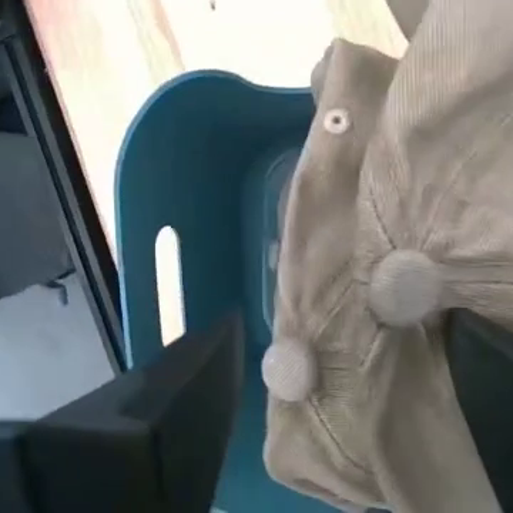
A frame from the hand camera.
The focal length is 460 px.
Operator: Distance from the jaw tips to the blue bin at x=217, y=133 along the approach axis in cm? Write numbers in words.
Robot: Thirteen centimetres.
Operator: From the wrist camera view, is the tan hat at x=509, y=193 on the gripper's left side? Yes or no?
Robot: No.
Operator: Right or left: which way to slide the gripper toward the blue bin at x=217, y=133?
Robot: Left.
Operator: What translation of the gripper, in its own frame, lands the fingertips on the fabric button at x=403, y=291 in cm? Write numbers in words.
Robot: Right by one centimetre, up by one centimetre, back by zero centimetres.
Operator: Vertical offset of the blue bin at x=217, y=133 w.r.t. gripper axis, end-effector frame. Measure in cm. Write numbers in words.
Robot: Up by three centimetres.
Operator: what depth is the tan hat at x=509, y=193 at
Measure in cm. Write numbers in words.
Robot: Eleven centimetres.
